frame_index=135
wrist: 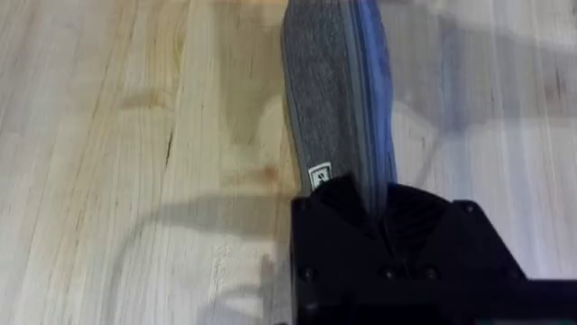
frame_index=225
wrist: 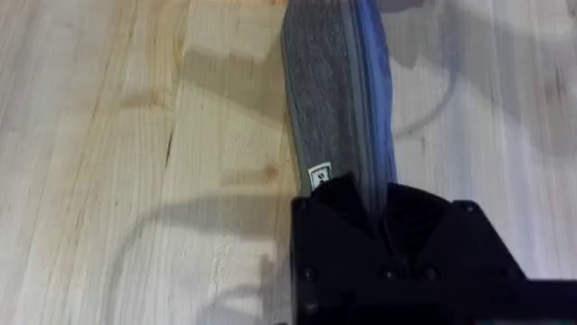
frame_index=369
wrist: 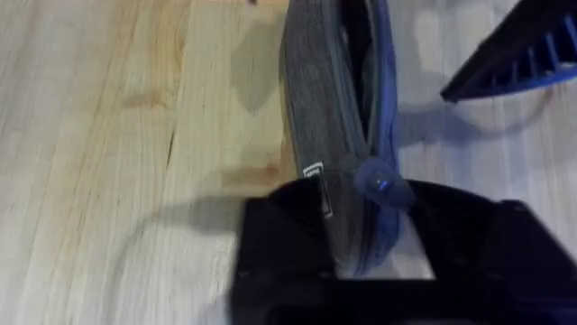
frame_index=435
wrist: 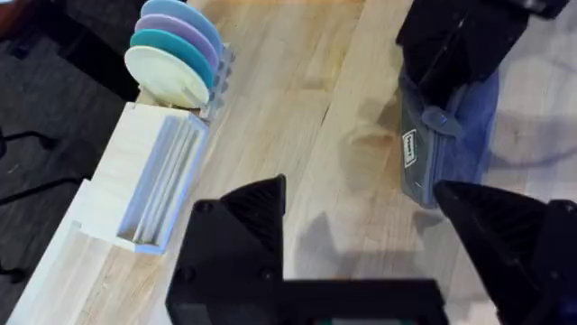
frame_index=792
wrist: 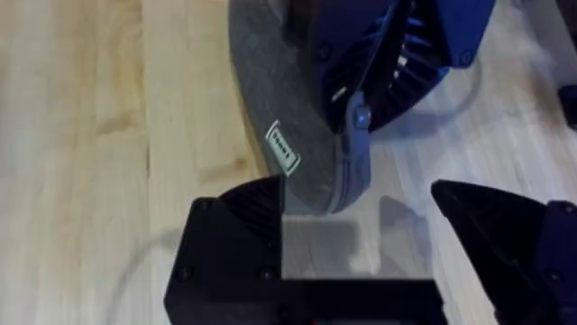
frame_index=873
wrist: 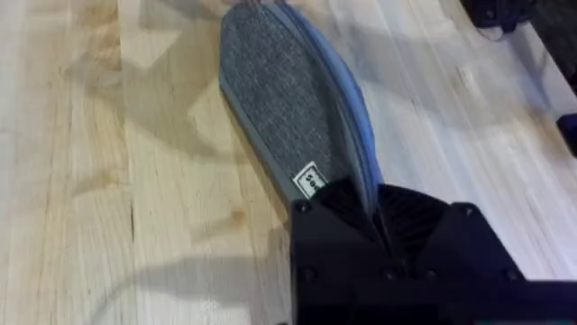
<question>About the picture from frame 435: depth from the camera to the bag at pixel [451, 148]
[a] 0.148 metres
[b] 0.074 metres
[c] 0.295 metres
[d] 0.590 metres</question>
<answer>c</answer>
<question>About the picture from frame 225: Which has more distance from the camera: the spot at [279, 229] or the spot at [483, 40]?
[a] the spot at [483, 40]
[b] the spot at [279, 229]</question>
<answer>a</answer>
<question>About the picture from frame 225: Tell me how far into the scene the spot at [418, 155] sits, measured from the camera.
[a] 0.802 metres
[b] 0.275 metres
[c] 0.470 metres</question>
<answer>b</answer>
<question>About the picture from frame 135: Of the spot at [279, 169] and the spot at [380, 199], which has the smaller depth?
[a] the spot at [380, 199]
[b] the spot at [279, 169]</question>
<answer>a</answer>
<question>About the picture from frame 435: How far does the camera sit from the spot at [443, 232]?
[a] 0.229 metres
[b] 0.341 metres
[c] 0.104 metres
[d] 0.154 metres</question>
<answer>b</answer>
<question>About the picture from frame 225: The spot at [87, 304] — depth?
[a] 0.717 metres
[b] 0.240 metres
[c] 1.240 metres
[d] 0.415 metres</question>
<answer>b</answer>
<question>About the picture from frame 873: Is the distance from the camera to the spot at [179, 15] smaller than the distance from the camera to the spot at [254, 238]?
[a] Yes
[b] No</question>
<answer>b</answer>
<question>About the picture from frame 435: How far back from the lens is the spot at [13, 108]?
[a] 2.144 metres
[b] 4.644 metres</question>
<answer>a</answer>
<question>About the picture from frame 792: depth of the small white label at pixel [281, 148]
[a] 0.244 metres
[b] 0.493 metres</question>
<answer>a</answer>
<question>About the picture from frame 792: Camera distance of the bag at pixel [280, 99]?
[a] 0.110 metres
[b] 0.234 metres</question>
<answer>b</answer>
